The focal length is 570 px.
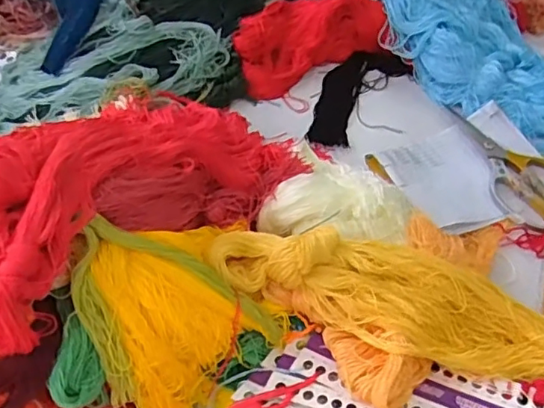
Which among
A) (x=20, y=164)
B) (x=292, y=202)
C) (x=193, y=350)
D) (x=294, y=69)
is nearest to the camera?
(x=20, y=164)

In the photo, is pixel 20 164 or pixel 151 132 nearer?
pixel 20 164

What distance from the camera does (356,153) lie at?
73.1 centimetres

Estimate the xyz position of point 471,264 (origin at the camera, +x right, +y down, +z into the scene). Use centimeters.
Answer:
(21.1, 6.4, 59.5)

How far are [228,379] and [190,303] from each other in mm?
90

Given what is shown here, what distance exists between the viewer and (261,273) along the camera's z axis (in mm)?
564

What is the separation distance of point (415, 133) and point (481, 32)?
0.18 meters

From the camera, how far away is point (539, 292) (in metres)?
0.62

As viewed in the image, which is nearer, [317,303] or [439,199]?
[317,303]

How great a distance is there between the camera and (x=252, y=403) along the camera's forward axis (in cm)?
51.0

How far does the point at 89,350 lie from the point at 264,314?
0.17 meters

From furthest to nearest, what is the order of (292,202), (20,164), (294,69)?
(294,69), (292,202), (20,164)

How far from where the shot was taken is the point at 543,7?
88.3 centimetres

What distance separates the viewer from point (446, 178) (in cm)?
69.7

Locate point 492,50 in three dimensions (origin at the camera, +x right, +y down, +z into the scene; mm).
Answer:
(304, -211, 771)

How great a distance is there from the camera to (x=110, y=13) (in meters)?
0.83

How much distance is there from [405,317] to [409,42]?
433mm

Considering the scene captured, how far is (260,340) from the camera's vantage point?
56.8cm

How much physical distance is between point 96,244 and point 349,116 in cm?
40.6

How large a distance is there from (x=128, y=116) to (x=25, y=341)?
27.7 cm

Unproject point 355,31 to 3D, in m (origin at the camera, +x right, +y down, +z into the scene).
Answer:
(0.119, -0.246, 0.808)

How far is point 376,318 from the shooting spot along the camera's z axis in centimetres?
53.2

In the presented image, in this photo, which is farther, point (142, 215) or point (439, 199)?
point (439, 199)
